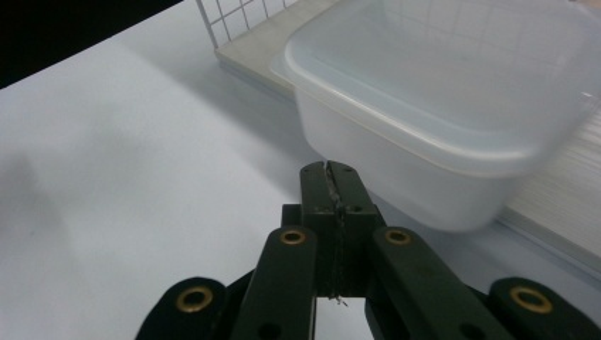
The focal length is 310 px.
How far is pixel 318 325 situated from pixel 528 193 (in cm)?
12.4

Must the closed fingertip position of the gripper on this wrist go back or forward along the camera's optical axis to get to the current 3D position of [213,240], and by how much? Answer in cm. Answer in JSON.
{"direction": "forward", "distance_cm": 7.2}

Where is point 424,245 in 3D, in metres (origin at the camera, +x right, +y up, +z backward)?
(0.029, -0.018, -0.071)

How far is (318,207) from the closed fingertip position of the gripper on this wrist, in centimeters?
3.0

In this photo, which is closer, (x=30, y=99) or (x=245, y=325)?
(x=245, y=325)

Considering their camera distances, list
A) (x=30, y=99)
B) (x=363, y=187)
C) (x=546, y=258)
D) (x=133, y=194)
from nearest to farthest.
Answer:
1. (x=363, y=187)
2. (x=546, y=258)
3. (x=133, y=194)
4. (x=30, y=99)

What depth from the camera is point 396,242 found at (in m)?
0.072

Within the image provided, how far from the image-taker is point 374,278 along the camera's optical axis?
75 mm

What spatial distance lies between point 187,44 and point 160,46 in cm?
3.3

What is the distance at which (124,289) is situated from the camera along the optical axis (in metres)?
0.173

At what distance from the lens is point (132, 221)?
201mm

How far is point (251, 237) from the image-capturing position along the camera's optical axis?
0.597ft

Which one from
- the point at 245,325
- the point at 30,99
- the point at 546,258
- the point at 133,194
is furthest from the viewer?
the point at 30,99

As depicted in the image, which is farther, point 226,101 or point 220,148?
point 226,101

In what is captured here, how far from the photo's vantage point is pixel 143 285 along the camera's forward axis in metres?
0.173

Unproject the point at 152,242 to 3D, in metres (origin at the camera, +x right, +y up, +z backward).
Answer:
(-0.091, -0.045, -0.189)

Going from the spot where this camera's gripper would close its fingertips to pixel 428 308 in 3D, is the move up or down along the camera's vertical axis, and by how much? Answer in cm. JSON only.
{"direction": "down", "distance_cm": 1.7}

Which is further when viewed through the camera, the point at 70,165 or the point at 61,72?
the point at 61,72

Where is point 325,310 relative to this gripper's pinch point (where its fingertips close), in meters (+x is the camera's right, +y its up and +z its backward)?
(0.004, -0.063, -0.039)

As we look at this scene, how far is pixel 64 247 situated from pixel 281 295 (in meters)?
0.205

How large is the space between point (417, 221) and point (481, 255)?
1.36 inches

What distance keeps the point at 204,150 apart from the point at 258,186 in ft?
0.189

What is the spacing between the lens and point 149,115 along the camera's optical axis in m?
0.267

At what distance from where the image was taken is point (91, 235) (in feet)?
0.651

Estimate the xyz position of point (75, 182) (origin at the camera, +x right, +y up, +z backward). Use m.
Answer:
(-0.169, -0.009, -0.230)

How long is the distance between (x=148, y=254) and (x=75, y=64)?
27.9cm

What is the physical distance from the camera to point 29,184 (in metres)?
0.234
